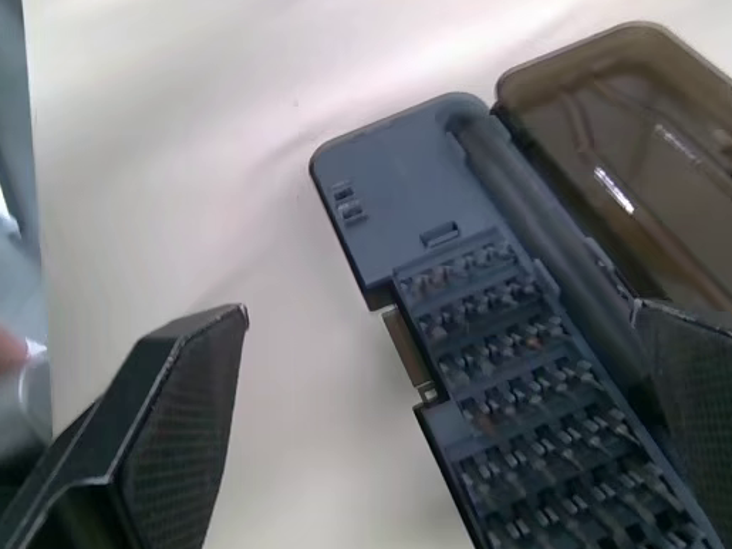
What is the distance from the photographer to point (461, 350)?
0.615ft

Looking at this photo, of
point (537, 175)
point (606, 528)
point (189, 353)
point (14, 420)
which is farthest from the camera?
point (14, 420)

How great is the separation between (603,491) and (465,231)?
99 millimetres

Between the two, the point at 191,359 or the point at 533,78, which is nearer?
the point at 191,359

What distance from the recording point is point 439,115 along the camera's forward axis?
0.811ft

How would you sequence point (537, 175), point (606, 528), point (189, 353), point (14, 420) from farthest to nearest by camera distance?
point (14, 420) > point (537, 175) > point (606, 528) > point (189, 353)

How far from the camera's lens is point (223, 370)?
8.8 centimetres

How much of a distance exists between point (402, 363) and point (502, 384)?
0.120ft

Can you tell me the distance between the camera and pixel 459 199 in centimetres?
21.8

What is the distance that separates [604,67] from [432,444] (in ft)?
0.610

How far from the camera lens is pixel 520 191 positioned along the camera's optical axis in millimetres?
214

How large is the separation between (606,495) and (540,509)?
0.060ft

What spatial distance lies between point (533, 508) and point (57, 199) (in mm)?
270

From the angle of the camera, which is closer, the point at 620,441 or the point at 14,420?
the point at 620,441

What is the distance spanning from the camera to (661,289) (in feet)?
0.619

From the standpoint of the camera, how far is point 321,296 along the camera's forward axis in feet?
0.730

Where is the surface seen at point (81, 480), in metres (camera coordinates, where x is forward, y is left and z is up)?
(0.054, 0.028, -0.020)

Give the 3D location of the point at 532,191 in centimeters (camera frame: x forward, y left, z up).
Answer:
(21.3, -6.3, 3.1)

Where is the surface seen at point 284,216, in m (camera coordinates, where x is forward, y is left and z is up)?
(0.248, 0.036, 0.025)

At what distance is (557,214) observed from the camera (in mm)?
209

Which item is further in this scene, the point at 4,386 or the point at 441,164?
the point at 4,386

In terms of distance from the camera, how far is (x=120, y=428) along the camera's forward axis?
0.195ft

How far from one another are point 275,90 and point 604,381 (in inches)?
8.73
